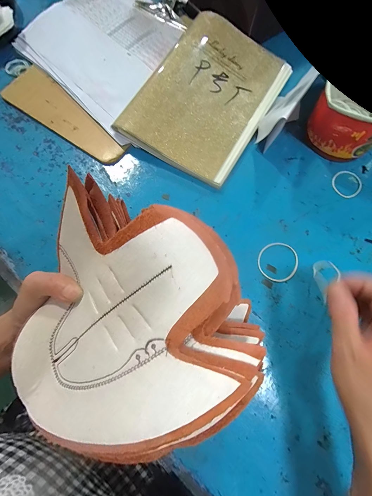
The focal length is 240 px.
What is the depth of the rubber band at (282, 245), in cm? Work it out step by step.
Edge pixels: (257, 262), (298, 262)
Real size: about 5.4 cm
Apparent size = 298 - 257 = 41 px
Distance = focal length * real size / apparent size = 240 * 5.4 / 41 = 31.6 cm
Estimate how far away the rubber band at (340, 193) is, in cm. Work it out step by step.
Edge pixels: (331, 184), (362, 184)
Real size: about 4.6 cm
Apparent size = 362 - 331 = 31 px
Distance = focal length * real size / apparent size = 240 * 4.6 / 31 = 35.6 cm
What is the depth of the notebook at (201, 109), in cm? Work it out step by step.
Edge pixels: (251, 38), (163, 160)
Real size: about 23.1 cm
Apparent size = sqrt((251 - 163)^2 + (160 - 38)^2) = 150 px
Distance = focal length * real size / apparent size = 240 * 23.1 / 150 = 37.0 cm
